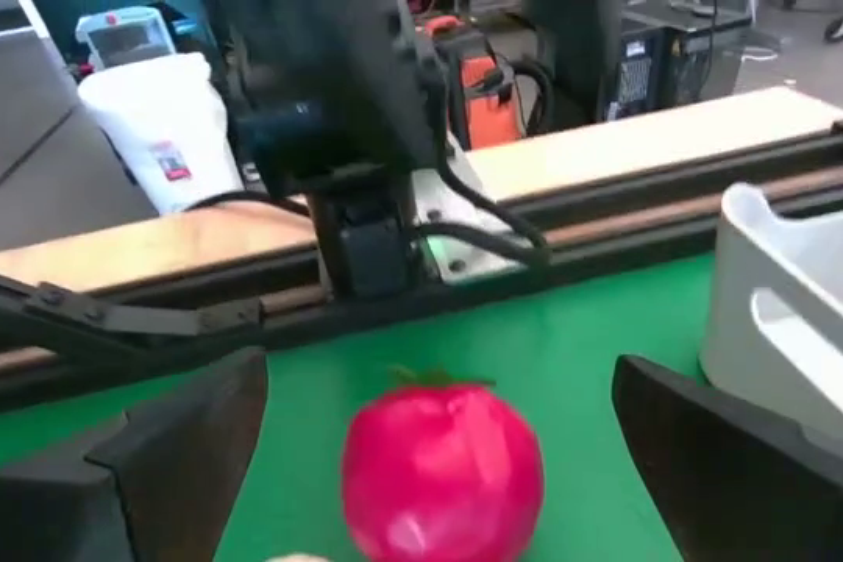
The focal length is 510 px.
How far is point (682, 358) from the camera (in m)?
0.23
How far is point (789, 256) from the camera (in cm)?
22.8
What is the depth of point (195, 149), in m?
1.96
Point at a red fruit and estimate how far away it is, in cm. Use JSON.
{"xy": [444, 470], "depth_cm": 14.3}
